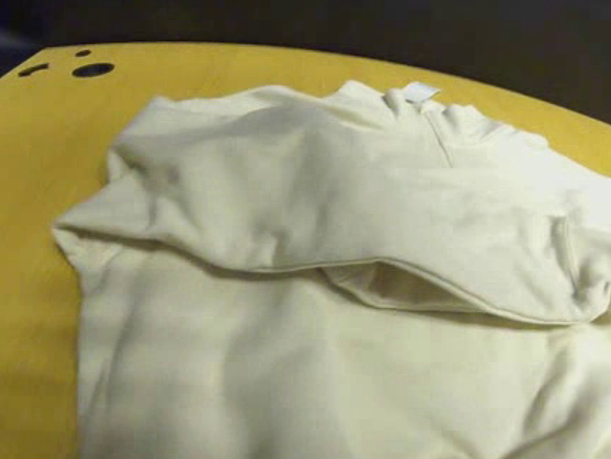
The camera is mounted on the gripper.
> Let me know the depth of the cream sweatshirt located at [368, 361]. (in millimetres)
about 200 millimetres
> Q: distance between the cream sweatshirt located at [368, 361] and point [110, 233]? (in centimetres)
about 16.0 centimetres
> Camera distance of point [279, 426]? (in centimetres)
about 16.7 centimetres
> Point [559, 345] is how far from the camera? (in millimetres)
about 234 millimetres
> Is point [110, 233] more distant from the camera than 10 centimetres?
yes
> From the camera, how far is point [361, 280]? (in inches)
about 9.2 inches
